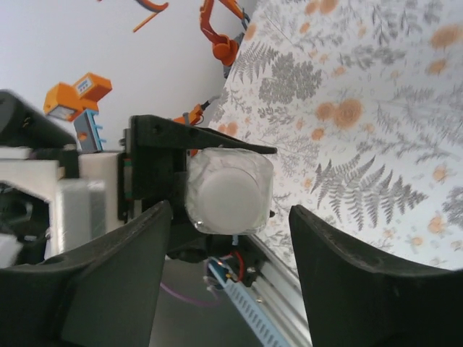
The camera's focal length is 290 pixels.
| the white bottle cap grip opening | 3.1 cm |
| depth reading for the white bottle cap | 13.6 cm |
